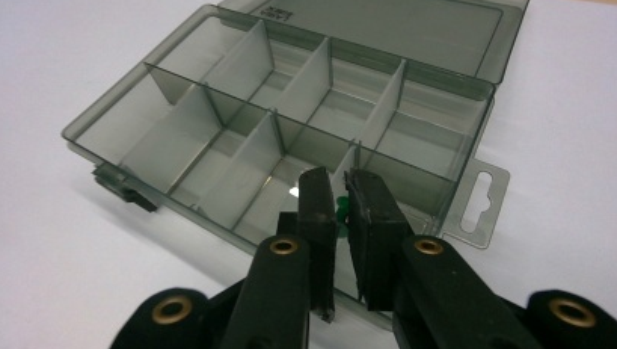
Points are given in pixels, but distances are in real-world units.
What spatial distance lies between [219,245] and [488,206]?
0.135 metres

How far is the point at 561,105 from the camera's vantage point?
0.205m

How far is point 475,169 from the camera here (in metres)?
0.147

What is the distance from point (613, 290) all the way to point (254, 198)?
18.1 centimetres

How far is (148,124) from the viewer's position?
220 mm

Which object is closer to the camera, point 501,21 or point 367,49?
point 367,49

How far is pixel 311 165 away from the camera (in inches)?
7.74

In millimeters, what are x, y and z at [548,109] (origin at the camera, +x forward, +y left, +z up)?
(204, -151, 41)

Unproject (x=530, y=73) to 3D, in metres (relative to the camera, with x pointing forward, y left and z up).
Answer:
(0.221, -0.151, 0.069)

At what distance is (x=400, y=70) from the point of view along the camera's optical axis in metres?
0.176

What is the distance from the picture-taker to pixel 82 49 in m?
0.284

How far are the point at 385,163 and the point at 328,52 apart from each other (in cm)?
8.7

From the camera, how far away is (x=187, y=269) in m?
0.174

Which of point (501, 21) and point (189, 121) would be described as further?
point (501, 21)

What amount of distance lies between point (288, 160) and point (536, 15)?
225 millimetres

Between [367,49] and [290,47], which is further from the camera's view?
[290,47]

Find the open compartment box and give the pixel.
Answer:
(293, 132)

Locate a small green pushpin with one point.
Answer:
(341, 212)

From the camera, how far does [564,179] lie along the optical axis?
0.180 meters
